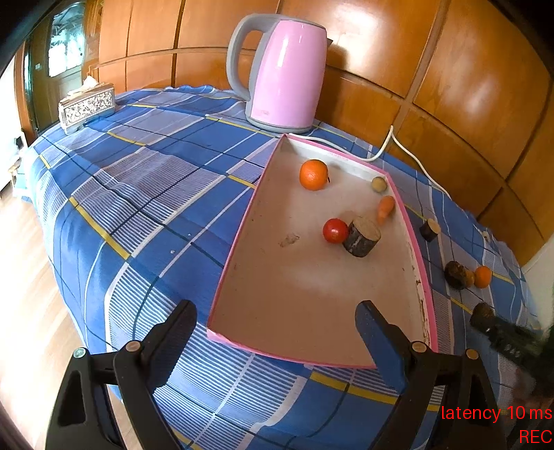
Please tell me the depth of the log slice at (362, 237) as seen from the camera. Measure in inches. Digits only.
7.5
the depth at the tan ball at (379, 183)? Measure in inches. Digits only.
11.6
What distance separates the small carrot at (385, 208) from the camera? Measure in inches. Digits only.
10.2
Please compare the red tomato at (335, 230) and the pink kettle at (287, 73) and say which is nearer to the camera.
red tomato
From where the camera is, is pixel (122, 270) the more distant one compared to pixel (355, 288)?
nope
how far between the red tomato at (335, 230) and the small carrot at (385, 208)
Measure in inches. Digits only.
4.6
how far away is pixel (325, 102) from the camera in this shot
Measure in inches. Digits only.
18.0
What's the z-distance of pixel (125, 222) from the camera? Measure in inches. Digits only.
6.9
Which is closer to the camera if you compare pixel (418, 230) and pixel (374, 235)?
pixel (374, 235)
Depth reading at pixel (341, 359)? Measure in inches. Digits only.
5.5
